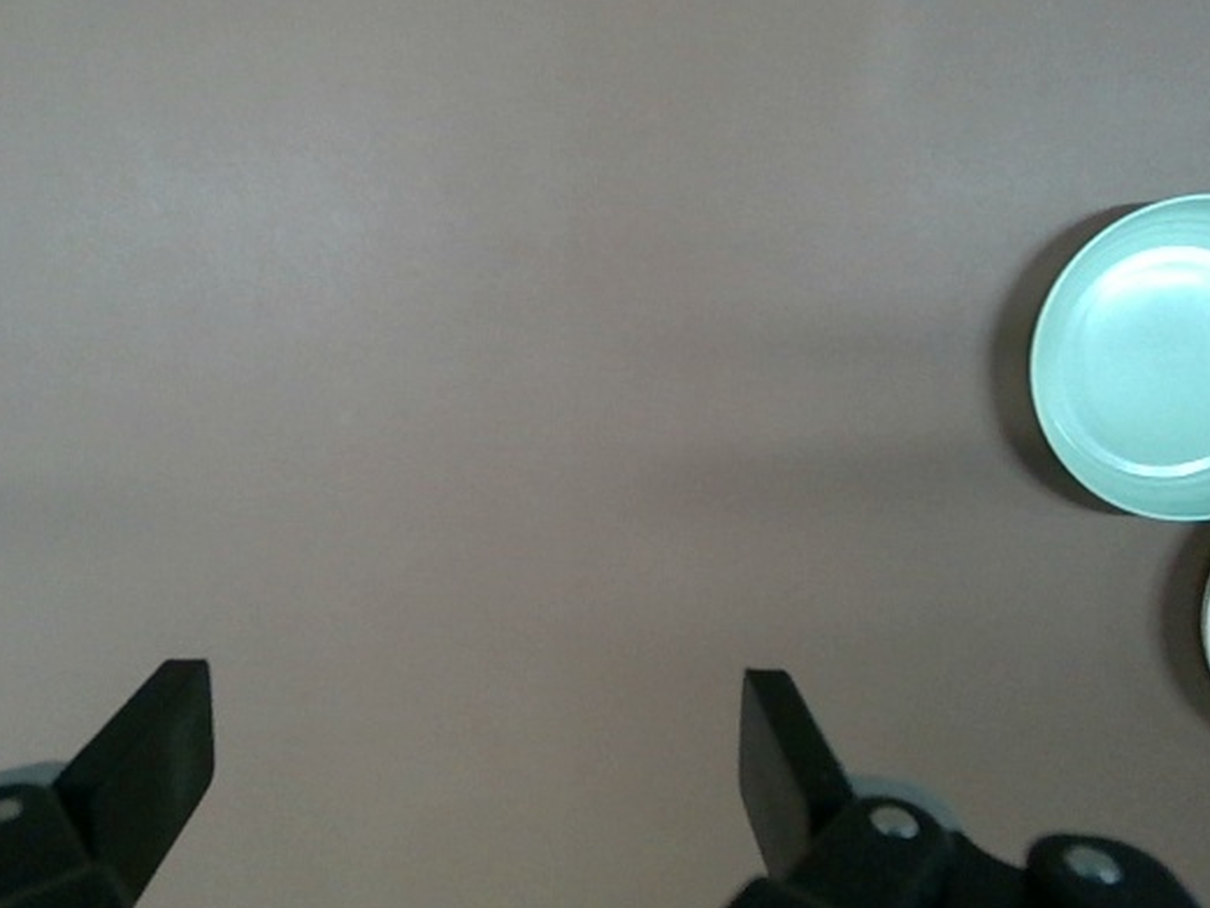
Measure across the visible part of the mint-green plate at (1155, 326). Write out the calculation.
True size ≈ 19.1 cm
Edge pixels: (1150, 205), (1150, 514)
Size in pixels = 514 - 205 = 309 px
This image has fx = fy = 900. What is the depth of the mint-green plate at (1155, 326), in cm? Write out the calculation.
Depth = focal length * true size / size in pixels = 900 * 19.1 / 309 = 55.6 cm
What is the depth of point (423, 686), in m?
0.598
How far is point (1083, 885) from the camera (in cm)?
9.3
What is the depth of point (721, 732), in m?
0.597
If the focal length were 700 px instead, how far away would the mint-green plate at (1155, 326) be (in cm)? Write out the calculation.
Depth = focal length * true size / size in pixels = 700 * 19.1 / 309 = 43.3 cm
